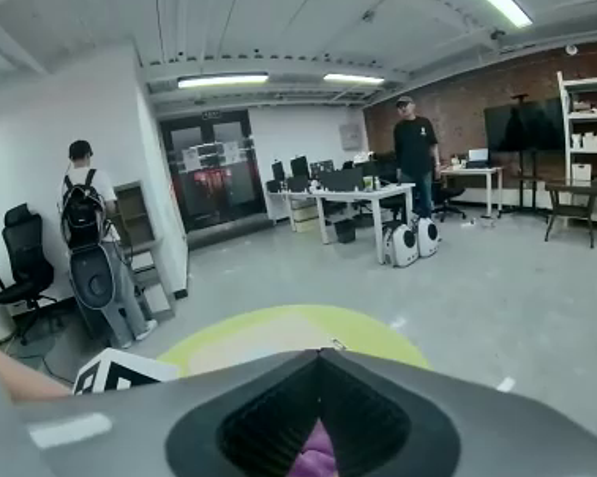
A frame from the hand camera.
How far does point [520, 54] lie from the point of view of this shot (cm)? Estimated at 190.2 centimetres.
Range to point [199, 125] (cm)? 394.5 centimetres, roughly.
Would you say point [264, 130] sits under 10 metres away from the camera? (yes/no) Yes.
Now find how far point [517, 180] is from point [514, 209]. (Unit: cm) That's roughly 43.5 centimetres.
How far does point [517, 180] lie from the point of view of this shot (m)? 2.601 metres or so.
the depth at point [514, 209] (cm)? I'd say 273.4 centimetres.
